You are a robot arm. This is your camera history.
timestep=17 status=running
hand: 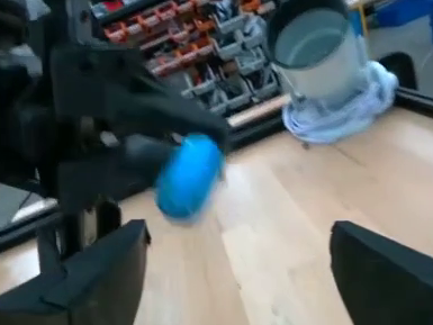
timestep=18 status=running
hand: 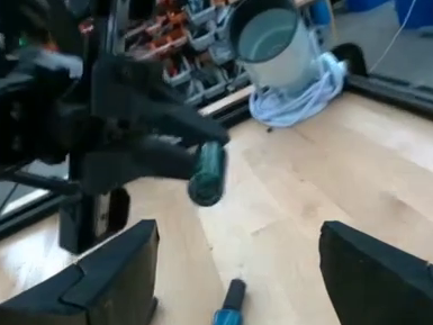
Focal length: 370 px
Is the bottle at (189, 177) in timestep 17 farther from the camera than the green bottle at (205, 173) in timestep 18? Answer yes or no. No.
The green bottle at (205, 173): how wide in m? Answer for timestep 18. 0.015 metres.
